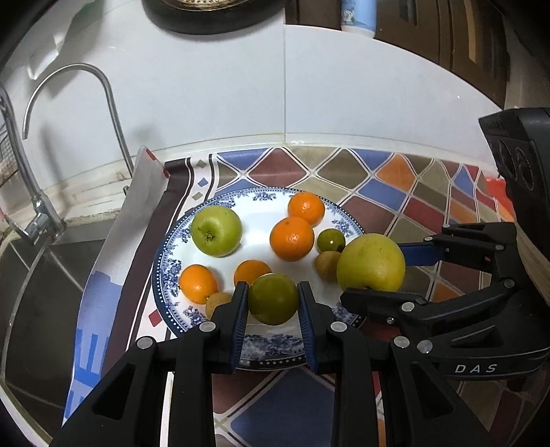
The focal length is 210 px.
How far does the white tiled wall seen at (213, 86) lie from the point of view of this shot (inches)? 9.7 inches
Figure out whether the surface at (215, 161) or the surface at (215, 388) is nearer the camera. The surface at (215, 388)
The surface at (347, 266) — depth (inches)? 5.0 inches
